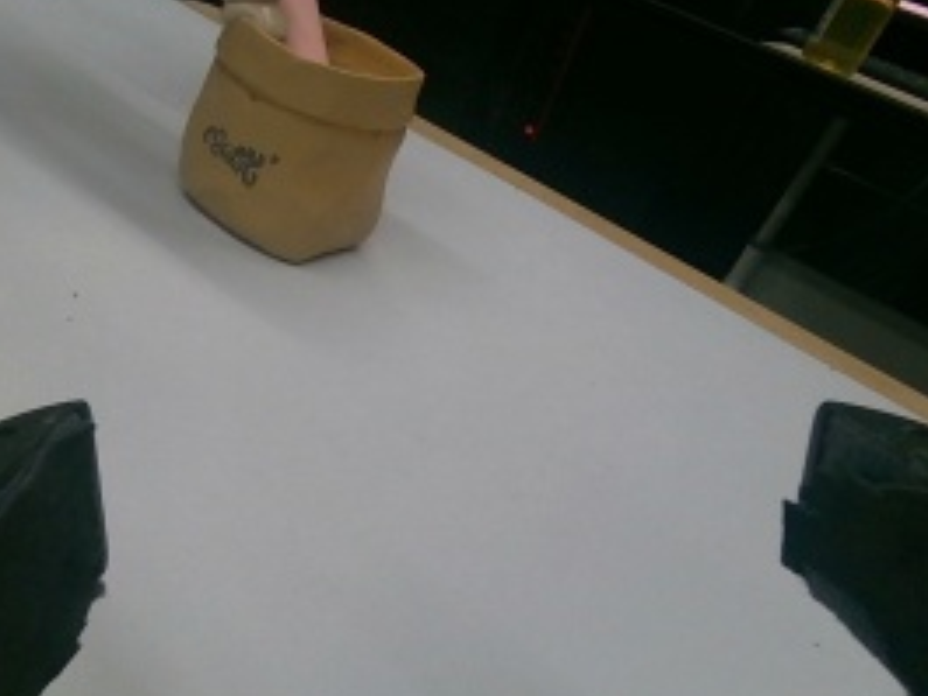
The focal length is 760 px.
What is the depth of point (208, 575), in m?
0.171
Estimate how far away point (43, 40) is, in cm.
41.6
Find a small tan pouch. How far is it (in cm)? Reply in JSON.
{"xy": [295, 131], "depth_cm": 26.9}
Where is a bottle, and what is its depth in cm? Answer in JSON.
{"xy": [863, 8], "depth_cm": 105.1}
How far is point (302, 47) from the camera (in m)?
0.284
